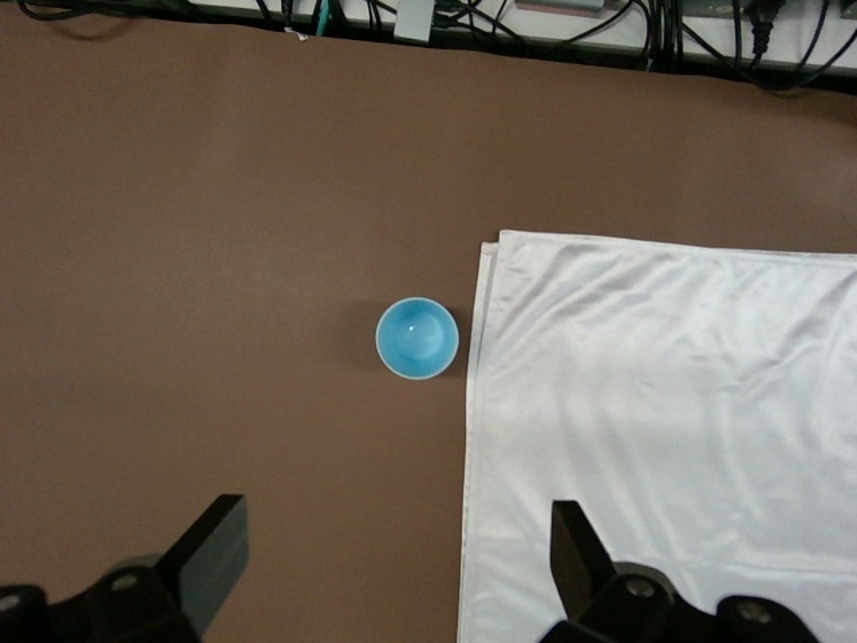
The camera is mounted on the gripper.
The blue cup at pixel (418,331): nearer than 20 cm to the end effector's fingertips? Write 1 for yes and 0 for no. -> 0
